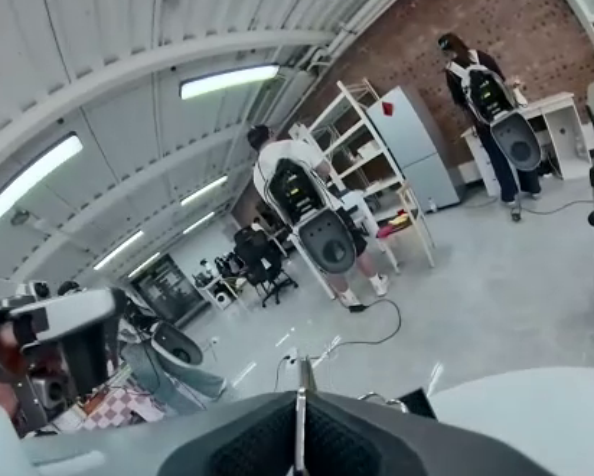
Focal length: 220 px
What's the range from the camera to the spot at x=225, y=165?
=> 4.698 m
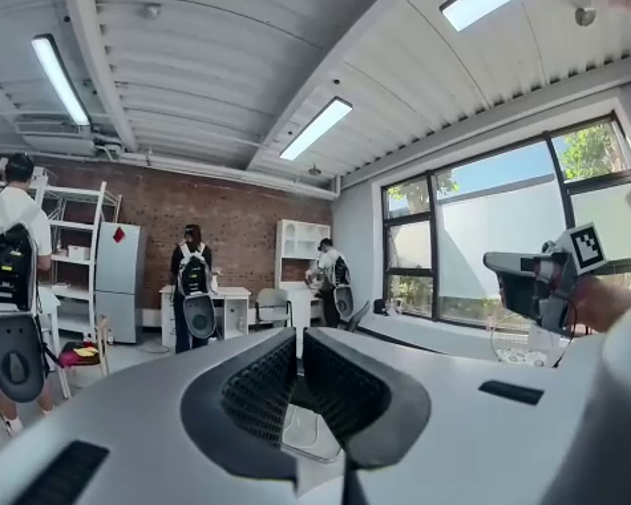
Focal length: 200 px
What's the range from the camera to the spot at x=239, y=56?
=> 1.141 m
